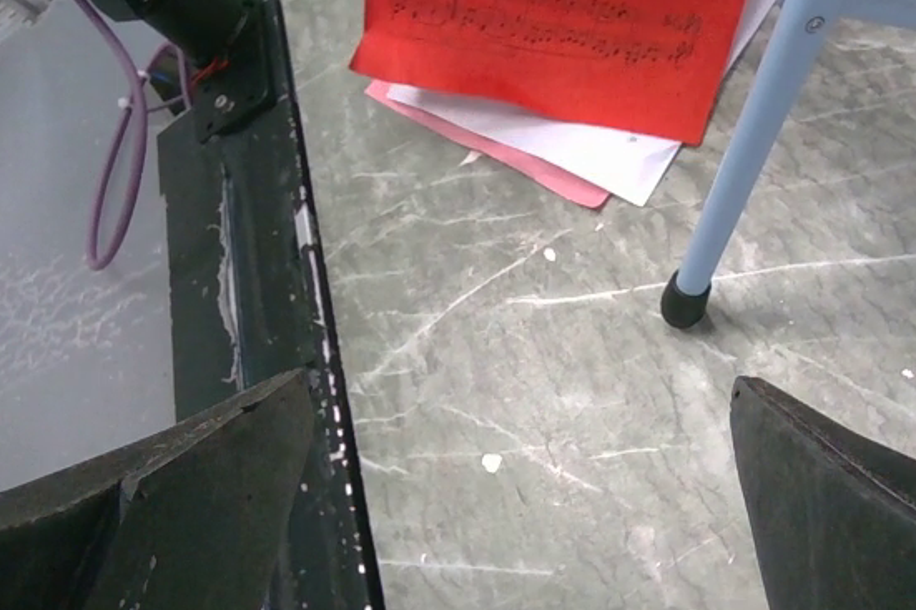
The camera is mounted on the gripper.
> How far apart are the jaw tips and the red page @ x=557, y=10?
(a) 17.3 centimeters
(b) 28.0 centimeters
(b)
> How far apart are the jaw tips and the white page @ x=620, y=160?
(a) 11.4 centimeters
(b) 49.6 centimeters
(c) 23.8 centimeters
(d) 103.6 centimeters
(c)
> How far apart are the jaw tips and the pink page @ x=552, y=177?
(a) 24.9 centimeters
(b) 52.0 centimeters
(a)
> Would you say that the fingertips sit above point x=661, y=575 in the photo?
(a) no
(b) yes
(b)
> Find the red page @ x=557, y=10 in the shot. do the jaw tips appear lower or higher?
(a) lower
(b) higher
(a)
